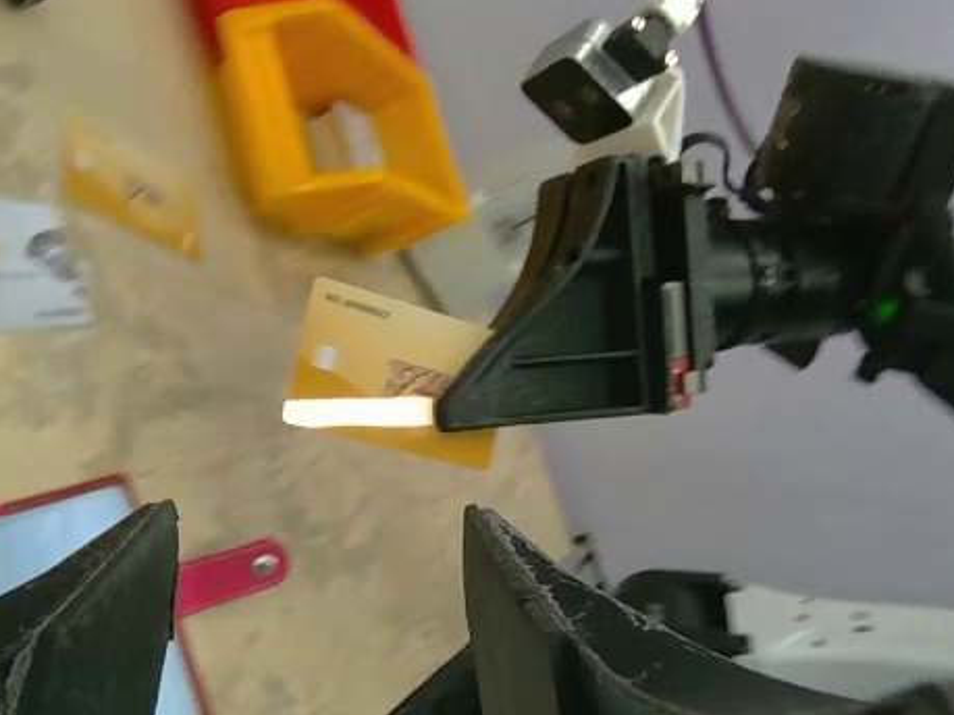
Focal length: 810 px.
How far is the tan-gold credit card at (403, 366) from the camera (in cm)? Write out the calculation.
Physical span ≈ 5.3 cm
Edge pixels: (384, 446), (418, 307)
Apparent span = √((418 - 384)² + (446 - 307)²) = 143 px
Depth = focal length · physical span / apparent span = 810 · 5.3 / 143 = 30.0 cm
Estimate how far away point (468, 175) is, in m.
0.66
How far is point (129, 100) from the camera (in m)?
0.41
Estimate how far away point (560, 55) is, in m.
0.33
